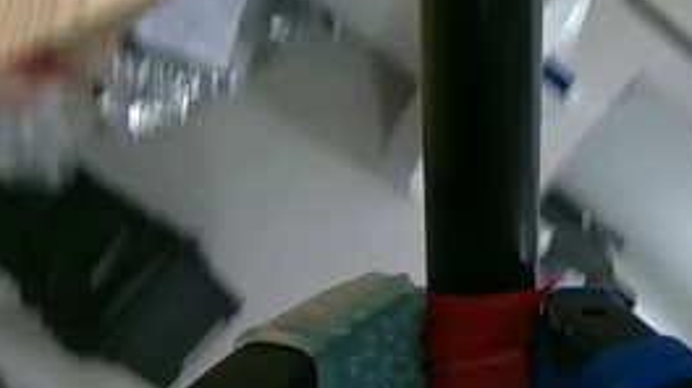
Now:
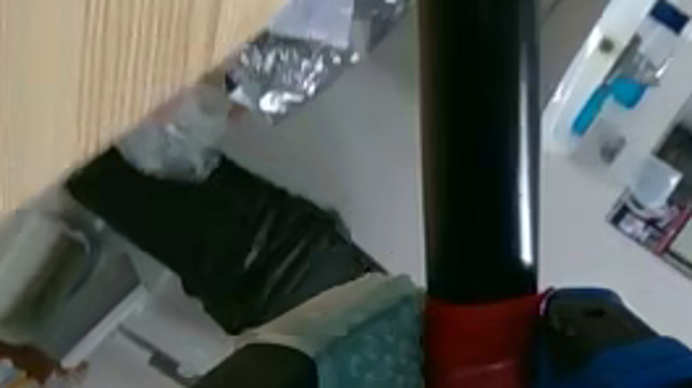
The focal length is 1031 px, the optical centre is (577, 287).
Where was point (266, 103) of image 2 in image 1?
[134, 112]
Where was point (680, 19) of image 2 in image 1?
[565, 80]
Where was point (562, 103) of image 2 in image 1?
hidden
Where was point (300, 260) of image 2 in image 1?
[152, 282]
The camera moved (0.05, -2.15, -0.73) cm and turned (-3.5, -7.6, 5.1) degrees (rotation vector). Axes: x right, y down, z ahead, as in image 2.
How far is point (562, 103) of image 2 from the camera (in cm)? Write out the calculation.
In image 1: hidden, so can't triangulate
Depth by eye ≈ 208.5 cm
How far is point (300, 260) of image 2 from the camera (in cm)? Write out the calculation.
In image 1: (152, 282)
Lens distortion: small
Without the rotation = (152, 282) rotated by (3.5, 7.6, -5.1) degrees = (302, 251)
Parallax in y = 251 − 260 = -9 px, too small to triangulate
Depth by eye ≈ 203.0 cm
